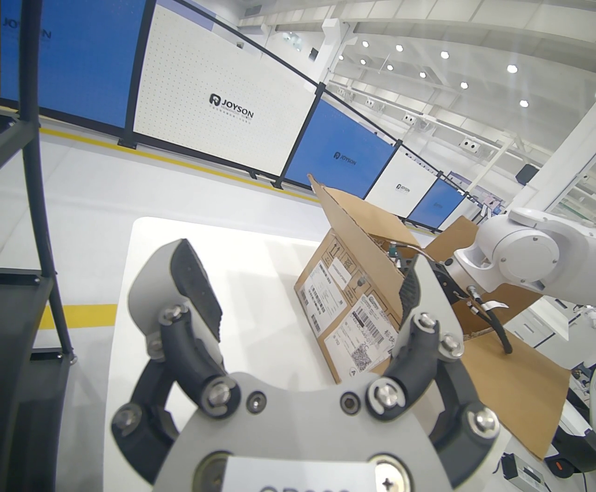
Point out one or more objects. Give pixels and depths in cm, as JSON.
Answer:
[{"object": "box", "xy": [355, 303], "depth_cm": 32.6}]

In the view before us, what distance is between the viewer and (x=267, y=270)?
46.8cm

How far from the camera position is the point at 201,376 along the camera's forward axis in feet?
0.21

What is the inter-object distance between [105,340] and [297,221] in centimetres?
172.6

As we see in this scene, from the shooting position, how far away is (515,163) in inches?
188.47

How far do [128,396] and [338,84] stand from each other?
765.8 cm

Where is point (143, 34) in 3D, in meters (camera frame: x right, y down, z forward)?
(-1.147, -1.508, 1.442)

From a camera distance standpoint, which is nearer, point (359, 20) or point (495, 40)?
point (495, 40)

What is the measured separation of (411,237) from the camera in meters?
0.56

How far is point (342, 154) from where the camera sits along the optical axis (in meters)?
2.77

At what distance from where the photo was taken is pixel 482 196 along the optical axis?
5.06 metres

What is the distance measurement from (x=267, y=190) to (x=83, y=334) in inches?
77.51

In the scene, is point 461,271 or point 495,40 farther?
point 495,40

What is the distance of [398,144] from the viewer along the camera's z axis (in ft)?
9.97

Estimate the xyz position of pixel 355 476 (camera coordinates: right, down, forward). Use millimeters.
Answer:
(11, 48, 43)

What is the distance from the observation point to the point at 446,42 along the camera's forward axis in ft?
13.86

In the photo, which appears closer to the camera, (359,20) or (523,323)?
(523,323)

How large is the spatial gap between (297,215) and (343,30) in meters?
5.81
